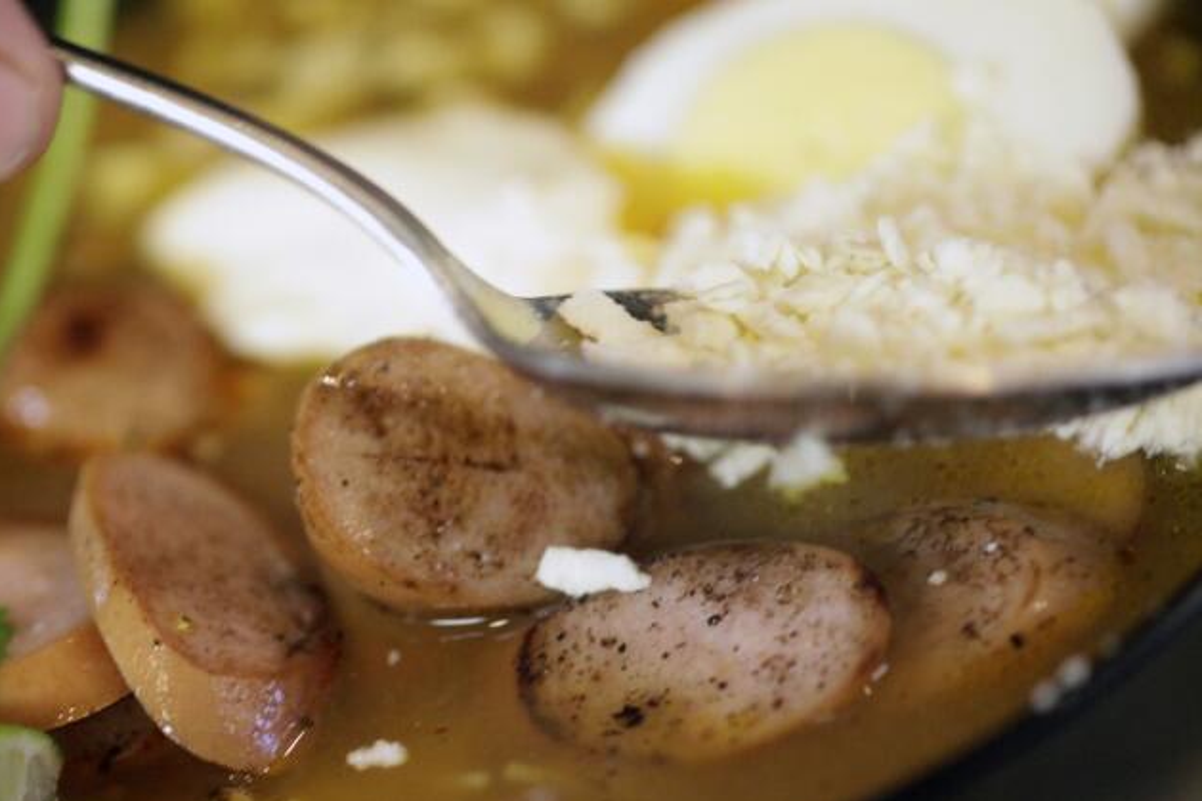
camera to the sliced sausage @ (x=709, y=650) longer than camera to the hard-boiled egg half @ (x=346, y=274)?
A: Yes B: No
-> B
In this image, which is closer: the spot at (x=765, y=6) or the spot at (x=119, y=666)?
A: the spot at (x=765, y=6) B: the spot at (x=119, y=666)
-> B
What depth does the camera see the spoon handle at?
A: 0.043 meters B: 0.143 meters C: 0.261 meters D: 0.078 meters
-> C
